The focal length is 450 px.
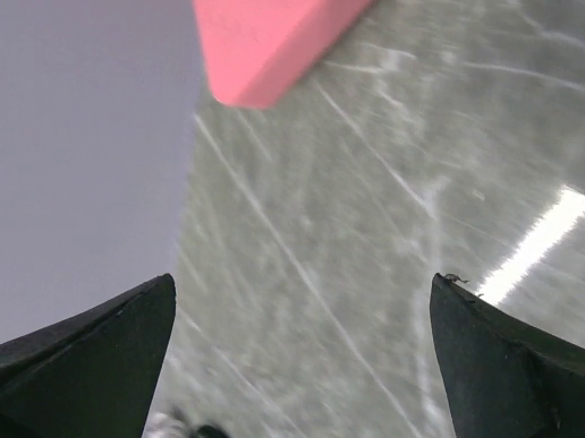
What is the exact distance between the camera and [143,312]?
126 millimetres

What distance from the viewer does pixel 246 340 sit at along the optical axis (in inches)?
15.98

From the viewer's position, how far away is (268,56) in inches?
8.50

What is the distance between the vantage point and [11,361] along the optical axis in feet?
0.266

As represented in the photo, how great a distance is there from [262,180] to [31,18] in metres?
0.157

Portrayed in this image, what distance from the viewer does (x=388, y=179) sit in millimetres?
236

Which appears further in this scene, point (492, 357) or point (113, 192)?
point (113, 192)

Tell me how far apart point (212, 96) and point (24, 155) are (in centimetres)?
12.7

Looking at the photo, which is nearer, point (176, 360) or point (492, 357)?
point (492, 357)

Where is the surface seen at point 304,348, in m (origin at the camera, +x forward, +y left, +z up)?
(0.342, -0.009, -0.100)

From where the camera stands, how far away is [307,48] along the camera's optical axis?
21.1cm

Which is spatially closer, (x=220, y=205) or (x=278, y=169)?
(x=278, y=169)

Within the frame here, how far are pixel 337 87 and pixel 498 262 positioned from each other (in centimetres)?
12.2

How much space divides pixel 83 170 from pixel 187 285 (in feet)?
0.584

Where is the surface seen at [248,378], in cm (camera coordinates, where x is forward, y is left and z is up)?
(42.7, 4.2, -15.4)

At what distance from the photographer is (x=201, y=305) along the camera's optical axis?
1.483 ft

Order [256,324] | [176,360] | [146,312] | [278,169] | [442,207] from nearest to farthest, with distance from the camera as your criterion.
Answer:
[146,312]
[442,207]
[278,169]
[256,324]
[176,360]

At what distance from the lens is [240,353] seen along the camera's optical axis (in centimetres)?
42.3

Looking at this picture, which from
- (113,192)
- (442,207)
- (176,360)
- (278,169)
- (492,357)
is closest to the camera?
(492,357)

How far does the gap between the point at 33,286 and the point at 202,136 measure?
0.180 meters

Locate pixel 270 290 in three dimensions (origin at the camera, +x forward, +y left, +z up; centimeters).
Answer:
(35.1, 1.7, -5.6)

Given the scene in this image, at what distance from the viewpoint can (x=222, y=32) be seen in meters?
0.234
